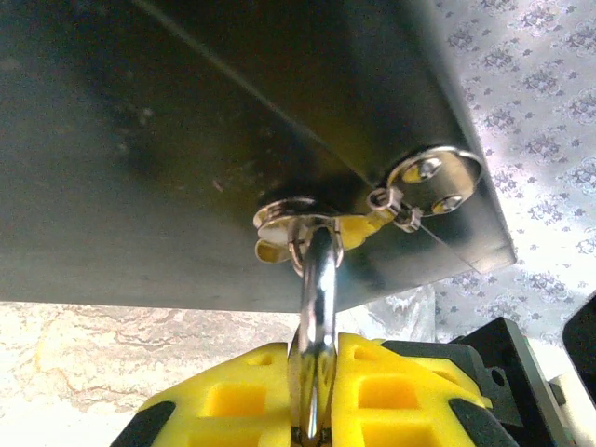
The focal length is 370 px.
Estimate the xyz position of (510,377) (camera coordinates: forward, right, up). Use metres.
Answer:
(0.137, 0.079, -0.058)

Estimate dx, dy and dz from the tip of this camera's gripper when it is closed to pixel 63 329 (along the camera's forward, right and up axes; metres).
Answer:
(0.041, -0.090, -0.004)

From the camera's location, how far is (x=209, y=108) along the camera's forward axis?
0.187ft

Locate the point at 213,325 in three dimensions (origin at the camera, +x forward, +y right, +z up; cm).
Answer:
(19.6, -4.8, -5.4)

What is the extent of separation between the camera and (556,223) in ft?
1.976

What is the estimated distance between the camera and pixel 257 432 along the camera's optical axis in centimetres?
5.5

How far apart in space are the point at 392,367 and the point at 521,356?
95 mm

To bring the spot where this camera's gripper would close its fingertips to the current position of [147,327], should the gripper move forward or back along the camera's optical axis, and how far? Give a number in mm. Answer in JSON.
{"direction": "forward", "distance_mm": 70}

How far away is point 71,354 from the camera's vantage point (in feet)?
0.445

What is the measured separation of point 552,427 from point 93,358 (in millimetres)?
169

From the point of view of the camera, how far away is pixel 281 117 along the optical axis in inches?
2.38

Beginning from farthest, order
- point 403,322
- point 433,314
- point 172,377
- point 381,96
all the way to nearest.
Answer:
1. point 433,314
2. point 403,322
3. point 172,377
4. point 381,96

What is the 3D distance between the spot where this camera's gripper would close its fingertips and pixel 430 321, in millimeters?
541

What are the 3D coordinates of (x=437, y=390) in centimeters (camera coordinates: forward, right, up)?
(6.6, 2.5, -3.0)

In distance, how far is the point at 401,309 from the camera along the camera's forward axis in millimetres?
463

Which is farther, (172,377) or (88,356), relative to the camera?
(172,377)

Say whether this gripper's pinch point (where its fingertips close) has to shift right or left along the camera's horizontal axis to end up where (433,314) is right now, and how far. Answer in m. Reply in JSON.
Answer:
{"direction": "right", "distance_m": 0.214}

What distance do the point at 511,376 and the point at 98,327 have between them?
0.531 feet

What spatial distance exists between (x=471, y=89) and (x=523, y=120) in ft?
0.371

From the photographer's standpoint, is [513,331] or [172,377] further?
[172,377]

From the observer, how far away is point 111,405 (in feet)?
0.485

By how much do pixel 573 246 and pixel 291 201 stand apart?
26.48 inches

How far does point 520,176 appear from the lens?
2.093 feet

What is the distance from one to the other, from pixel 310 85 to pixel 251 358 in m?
0.057

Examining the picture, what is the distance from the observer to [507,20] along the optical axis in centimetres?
66.9

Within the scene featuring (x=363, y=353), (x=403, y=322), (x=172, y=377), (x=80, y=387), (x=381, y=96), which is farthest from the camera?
(x=403, y=322)

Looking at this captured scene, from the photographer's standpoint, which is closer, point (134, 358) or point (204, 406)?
point (204, 406)
